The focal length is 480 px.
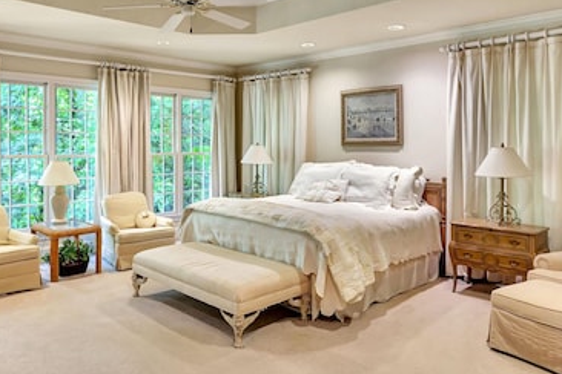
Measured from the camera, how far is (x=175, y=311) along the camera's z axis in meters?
4.03

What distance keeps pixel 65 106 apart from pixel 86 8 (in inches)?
71.3

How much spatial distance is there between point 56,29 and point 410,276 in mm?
4366

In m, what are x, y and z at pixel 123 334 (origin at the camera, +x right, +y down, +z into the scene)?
(-1.16, 1.07, 3.55)

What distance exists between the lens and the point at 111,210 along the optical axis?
17.6ft

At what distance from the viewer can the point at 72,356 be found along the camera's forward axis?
3.19 metres

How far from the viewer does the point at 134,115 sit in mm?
6002

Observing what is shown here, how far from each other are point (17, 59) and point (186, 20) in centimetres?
199

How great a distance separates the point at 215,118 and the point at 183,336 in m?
4.16

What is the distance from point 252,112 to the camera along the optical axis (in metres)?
7.10

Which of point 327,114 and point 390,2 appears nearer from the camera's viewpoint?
point 390,2

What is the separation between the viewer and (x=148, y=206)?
19.8 feet

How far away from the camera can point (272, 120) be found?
680cm

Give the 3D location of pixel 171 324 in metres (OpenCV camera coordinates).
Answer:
(-0.86, 1.05, 3.77)

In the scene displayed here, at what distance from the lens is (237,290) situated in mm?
3399

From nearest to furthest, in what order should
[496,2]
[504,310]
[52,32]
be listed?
[504,310]
[496,2]
[52,32]

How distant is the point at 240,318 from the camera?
338 centimetres

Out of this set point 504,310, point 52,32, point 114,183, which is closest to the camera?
point 504,310

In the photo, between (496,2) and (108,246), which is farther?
(108,246)

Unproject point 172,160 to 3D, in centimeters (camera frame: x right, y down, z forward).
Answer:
(-157, -40, 680)

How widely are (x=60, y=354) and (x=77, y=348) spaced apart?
0.40 ft

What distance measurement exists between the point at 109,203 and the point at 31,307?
1.57 m

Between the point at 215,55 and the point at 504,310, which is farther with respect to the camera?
the point at 215,55
